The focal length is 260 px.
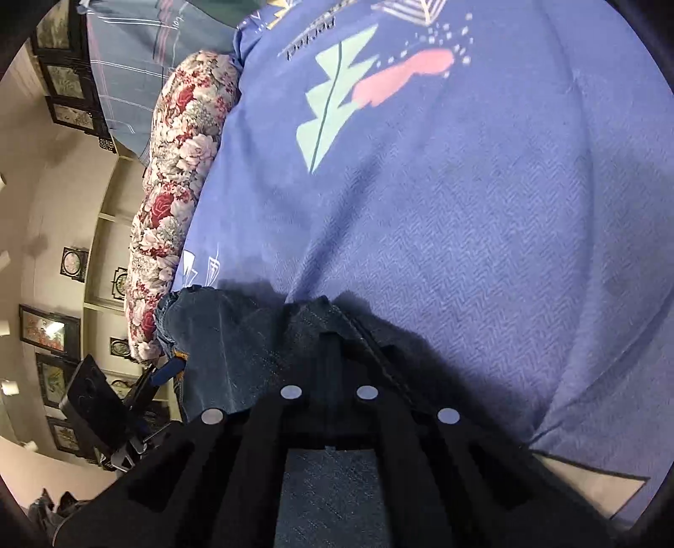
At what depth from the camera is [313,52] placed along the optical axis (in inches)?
8.53

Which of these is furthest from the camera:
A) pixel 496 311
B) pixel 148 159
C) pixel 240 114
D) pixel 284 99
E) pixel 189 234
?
pixel 148 159

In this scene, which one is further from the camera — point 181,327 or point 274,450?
point 181,327

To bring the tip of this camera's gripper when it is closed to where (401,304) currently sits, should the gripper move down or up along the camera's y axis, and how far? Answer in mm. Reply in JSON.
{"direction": "up", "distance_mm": 23}

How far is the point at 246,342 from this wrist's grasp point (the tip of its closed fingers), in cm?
5.0

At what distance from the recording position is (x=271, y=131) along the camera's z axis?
0.885ft

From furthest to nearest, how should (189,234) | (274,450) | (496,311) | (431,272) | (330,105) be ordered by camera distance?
(189,234) → (330,105) → (431,272) → (496,311) → (274,450)

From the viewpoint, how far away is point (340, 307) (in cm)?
13.8

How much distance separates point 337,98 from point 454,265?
17.4cm

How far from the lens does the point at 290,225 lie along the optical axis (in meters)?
0.194

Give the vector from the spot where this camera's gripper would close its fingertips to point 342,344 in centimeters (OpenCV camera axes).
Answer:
(0.3, -0.7, -1.9)

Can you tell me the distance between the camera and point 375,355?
10.3 cm

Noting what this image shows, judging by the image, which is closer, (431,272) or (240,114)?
(431,272)

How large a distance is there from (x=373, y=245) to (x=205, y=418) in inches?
4.15

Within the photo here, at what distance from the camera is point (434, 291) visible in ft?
0.324

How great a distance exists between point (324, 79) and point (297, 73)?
7.3 cm

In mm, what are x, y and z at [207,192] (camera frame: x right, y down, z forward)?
(-251, -164, 455)

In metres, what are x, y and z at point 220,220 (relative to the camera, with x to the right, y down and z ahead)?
(-0.167, -0.080, 0.350)

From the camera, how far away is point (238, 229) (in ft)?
0.917

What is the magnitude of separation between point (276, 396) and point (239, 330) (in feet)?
0.252

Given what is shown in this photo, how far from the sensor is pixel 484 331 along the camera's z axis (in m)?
0.080

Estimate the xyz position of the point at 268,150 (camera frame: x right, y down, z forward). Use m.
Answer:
(-0.074, -0.140, 0.263)

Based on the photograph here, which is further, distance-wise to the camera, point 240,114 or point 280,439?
point 240,114

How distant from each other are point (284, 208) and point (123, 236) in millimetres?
2278

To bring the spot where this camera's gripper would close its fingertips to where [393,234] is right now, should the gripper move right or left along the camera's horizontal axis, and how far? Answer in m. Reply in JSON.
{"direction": "right", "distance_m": 0.027}

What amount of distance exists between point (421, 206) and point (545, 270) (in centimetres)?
6.2

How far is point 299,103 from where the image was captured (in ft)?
0.752
